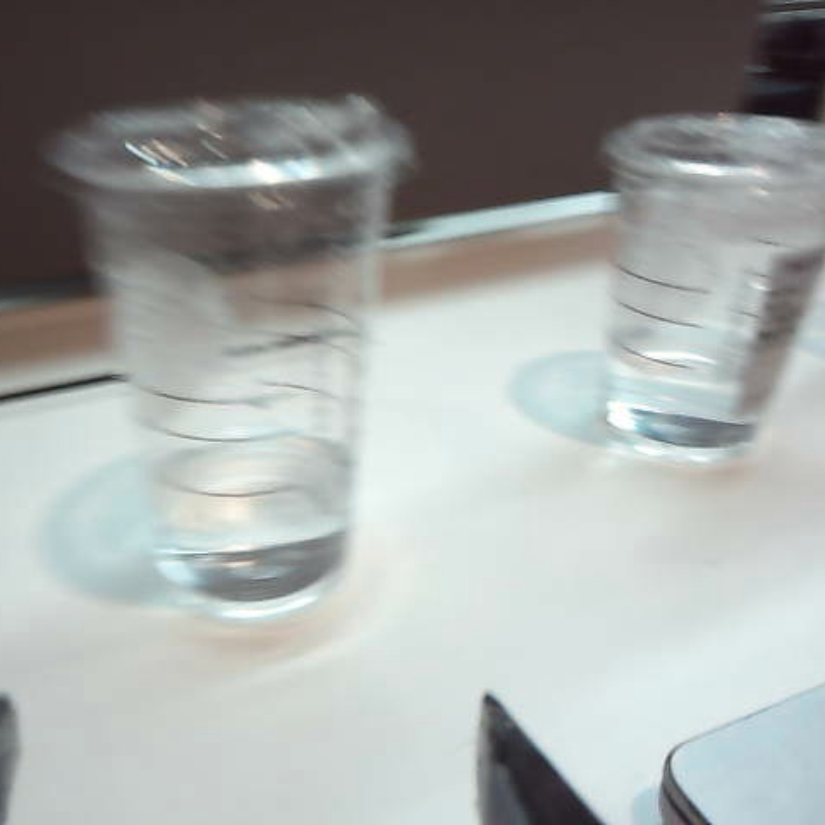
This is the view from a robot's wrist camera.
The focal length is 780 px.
The coffee cup located at x=236, y=342 is located 4.9 inches from the end effector's fingertips.
